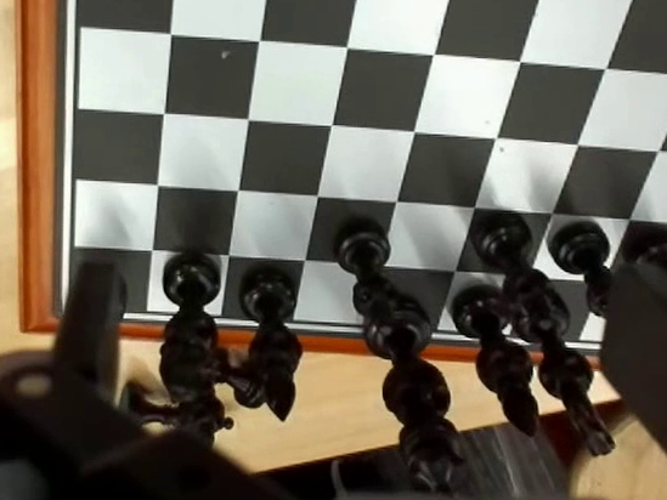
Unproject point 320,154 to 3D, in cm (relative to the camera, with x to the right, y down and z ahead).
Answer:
(-0.7, -4.6, 42.6)

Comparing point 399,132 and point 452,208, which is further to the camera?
point 452,208

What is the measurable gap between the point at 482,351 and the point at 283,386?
115 millimetres

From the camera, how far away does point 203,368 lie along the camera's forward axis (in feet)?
1.335

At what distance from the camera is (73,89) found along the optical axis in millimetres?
388

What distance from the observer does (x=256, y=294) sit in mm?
461

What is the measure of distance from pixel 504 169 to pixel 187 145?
154 millimetres

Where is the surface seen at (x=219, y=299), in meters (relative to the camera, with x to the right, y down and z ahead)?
(-0.061, 0.026, 0.469)

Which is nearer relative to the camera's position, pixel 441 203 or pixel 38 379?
pixel 38 379

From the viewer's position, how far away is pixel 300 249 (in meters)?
0.457

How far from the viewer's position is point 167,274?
450 mm

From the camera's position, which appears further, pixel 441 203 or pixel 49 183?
pixel 441 203

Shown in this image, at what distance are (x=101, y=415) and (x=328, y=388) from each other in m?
0.432

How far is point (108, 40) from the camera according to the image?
37.7 centimetres

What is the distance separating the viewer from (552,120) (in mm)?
434

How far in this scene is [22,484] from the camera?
10.9 cm

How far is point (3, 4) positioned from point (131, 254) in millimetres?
139

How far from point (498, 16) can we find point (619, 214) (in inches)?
5.15

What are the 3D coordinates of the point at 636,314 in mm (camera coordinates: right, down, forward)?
(50, 11, 160)

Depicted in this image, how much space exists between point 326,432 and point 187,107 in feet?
0.789

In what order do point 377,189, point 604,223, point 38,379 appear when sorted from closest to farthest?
point 38,379 → point 377,189 → point 604,223

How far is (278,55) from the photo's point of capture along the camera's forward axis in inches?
15.50

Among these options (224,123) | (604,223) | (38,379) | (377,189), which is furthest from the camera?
(604,223)
